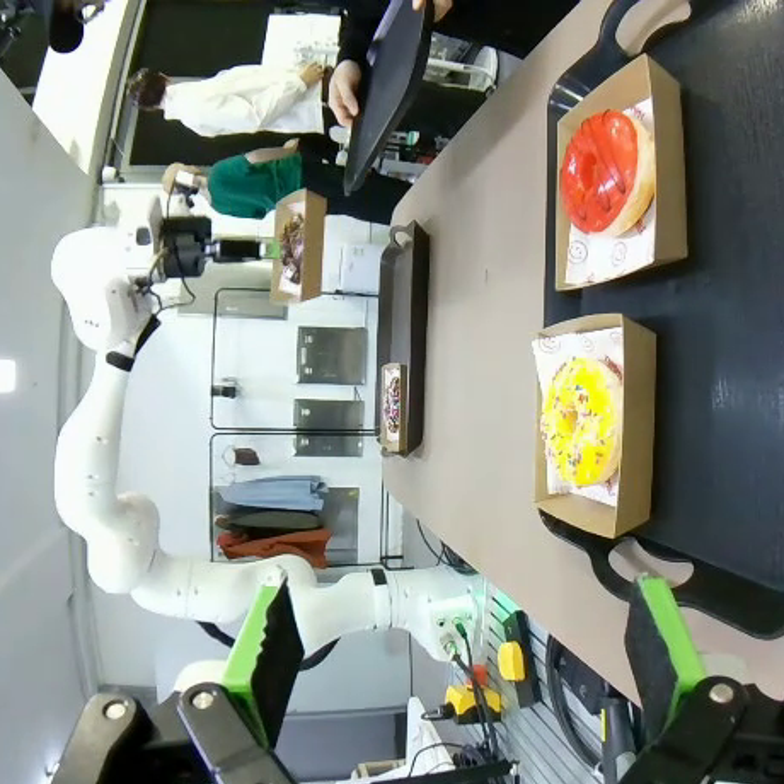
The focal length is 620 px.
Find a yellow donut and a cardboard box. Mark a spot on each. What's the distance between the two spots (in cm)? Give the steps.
Yellow donut: pixel (580, 408), depth ≈ 41.8 cm
Cardboard box: pixel (607, 520), depth ≈ 39.2 cm
Difference across the image ≈ 7.5 cm
Depth difference = 41.8 - 39.2 = 2.6 cm
Straight-line distance = sqrt(difference across the image^2 + depth difference^2) = sqrt(7.5^2 + 2.6^2) = 7.9 cm
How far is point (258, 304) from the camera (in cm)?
419.6
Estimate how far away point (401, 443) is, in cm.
98.6
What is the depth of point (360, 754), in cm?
424.7
